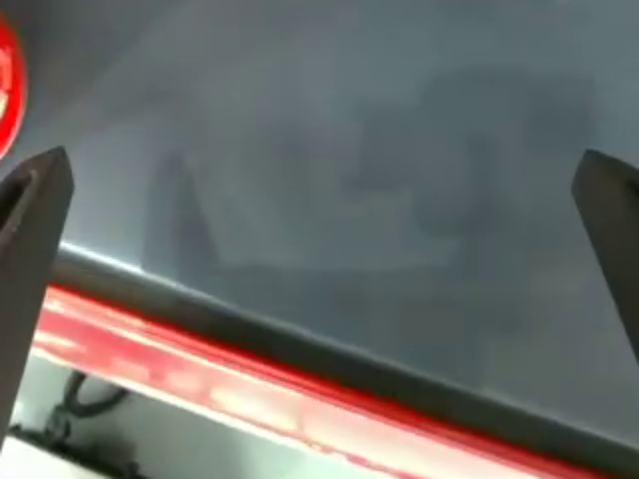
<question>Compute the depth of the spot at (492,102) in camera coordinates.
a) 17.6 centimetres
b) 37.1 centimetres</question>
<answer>a)</answer>
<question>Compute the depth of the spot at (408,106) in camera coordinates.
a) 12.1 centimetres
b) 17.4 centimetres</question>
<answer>b)</answer>
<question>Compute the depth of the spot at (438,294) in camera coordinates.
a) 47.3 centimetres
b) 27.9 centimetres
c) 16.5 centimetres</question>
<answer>c)</answer>
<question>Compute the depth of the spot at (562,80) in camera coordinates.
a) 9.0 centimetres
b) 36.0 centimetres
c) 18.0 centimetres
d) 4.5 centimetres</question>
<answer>c)</answer>
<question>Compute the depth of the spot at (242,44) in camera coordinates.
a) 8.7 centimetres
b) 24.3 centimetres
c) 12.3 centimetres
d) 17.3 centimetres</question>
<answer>d)</answer>
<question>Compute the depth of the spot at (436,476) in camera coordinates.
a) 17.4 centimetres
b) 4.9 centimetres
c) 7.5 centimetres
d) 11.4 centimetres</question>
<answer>a)</answer>
